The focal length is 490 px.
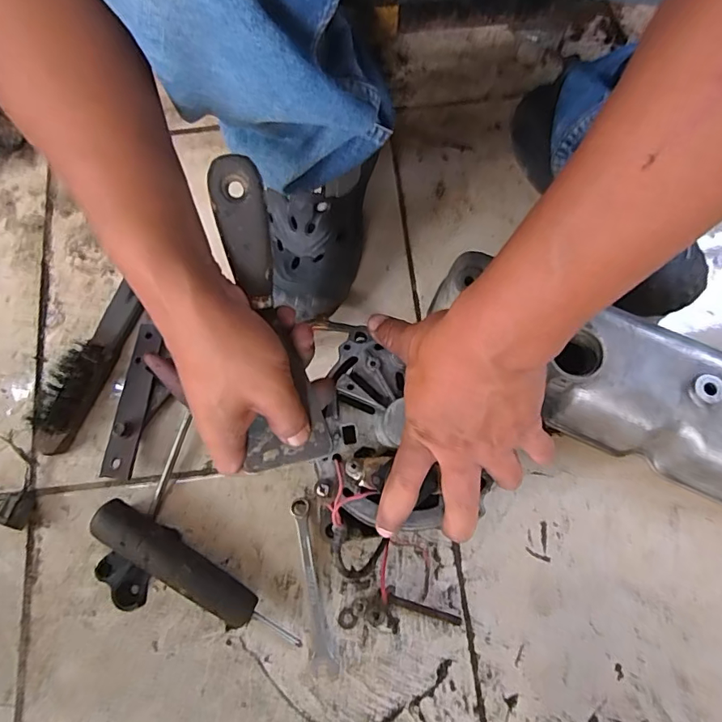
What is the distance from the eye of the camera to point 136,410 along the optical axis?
486 millimetres

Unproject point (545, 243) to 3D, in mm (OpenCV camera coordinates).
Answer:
(79, -50, 208)

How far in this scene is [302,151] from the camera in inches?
14.56

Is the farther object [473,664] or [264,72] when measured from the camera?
[473,664]

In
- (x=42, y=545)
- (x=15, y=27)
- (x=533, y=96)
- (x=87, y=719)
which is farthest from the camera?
(x=533, y=96)

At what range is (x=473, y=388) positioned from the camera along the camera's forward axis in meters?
0.267

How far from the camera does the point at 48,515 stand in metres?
0.477

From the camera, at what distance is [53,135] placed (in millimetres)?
245

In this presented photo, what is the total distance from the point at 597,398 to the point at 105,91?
1.375 ft

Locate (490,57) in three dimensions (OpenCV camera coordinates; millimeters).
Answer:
(163, -382, 615)

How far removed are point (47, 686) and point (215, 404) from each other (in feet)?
1.199

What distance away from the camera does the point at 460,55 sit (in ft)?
2.020

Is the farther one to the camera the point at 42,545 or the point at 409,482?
the point at 42,545

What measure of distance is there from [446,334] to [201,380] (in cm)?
13.6

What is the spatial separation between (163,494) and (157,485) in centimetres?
1.2

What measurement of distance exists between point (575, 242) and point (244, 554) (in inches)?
15.85

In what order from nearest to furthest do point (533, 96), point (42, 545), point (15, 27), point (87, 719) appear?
point (15, 27)
point (87, 719)
point (42, 545)
point (533, 96)

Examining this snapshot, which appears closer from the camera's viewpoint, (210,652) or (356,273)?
(210,652)

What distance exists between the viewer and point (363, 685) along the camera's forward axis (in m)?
0.430

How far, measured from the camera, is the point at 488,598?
452 millimetres

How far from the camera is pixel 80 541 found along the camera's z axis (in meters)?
0.466

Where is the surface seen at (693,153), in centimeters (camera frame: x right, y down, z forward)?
(11.4, -7.1, 16.7)

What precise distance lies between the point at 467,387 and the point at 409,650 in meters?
0.298
